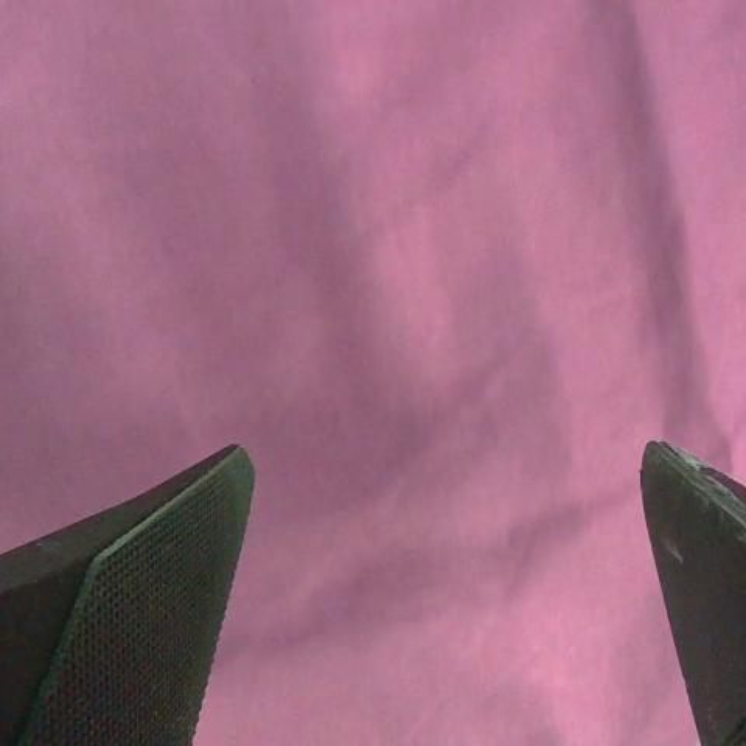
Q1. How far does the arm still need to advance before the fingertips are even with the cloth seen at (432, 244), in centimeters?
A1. I'd say 6.8 centimeters.

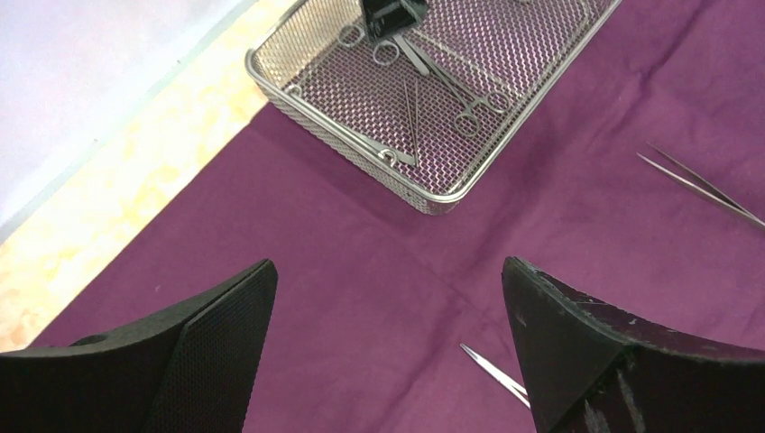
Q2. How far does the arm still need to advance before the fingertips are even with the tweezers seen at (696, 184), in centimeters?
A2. I'd say 18.8 centimeters.

